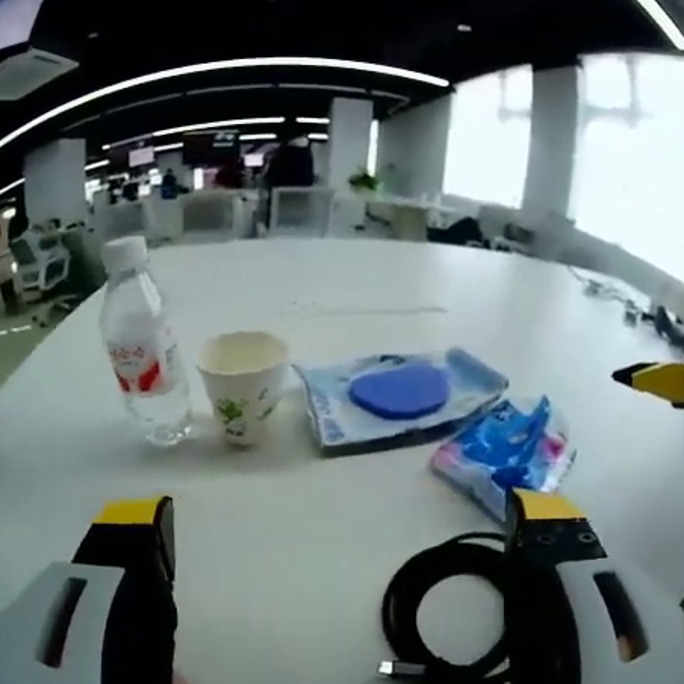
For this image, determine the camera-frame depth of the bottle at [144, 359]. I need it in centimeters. 20.4 centimeters.
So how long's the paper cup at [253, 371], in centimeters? 9.5 centimeters.
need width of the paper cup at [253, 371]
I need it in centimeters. 5.6 centimeters.
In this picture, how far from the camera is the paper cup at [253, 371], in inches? 8.7 inches.
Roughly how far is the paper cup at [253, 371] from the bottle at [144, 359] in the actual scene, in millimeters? 82 millimeters.
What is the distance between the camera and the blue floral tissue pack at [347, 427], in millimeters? 277 millimeters.
